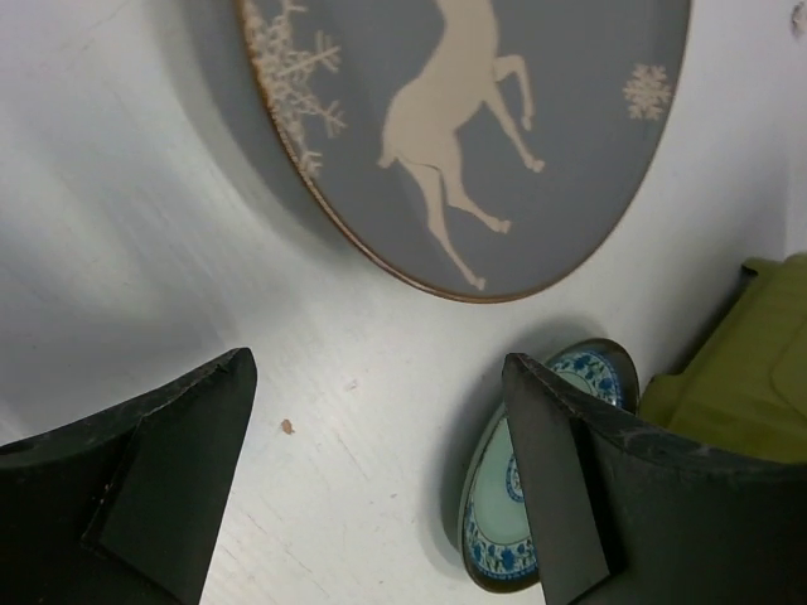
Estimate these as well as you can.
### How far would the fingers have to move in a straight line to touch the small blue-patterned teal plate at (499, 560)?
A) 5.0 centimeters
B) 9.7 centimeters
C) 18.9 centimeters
C) 18.9 centimeters

